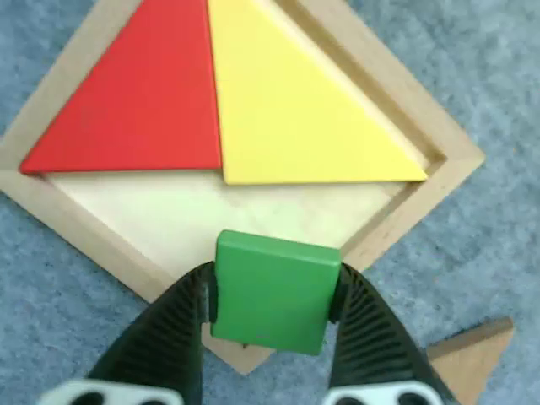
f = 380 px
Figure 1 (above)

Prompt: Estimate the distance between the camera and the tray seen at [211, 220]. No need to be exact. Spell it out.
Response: one hundred forty-one millimetres

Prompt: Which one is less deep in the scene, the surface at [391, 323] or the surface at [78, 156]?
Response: the surface at [391, 323]

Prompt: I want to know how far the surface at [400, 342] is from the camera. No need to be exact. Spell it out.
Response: eighty-nine millimetres

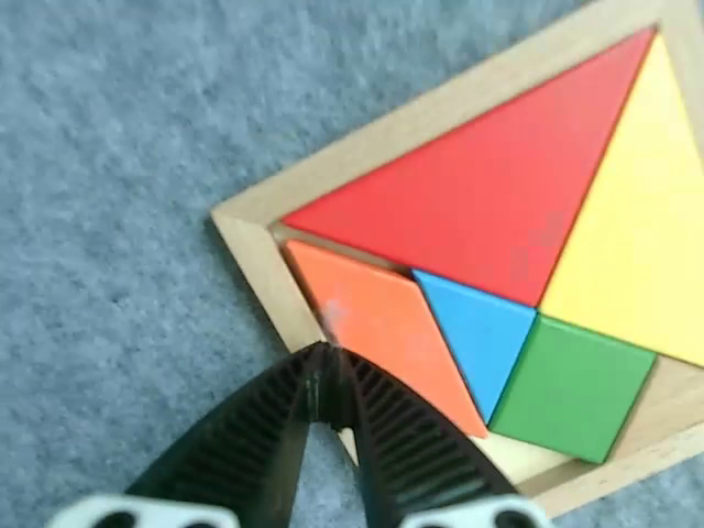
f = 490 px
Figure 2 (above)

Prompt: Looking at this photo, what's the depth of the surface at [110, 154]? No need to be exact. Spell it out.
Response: one hundred twenty-four millimetres

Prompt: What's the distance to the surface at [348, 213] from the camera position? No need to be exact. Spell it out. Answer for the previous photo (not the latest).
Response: one hundred thirty-seven millimetres

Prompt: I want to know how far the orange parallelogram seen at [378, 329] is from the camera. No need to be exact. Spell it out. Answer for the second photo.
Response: one hundred twenty-nine millimetres

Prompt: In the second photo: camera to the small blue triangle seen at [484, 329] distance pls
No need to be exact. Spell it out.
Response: one hundred twenty-eight millimetres

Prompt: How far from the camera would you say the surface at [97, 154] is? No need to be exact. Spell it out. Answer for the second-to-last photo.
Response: one hundred twenty-five millimetres

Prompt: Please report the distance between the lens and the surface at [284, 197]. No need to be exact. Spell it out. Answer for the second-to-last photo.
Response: one hundred thirty-six millimetres

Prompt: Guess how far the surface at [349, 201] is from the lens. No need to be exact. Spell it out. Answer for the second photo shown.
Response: one hundred twenty millimetres

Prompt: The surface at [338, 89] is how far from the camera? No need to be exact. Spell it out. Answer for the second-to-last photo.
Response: one hundred twenty millimetres

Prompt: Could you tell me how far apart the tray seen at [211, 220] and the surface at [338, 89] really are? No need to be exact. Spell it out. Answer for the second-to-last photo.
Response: sixty-five millimetres

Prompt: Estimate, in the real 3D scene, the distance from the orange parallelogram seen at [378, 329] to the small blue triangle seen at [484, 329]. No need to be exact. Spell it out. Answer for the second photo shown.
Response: twenty-seven millimetres

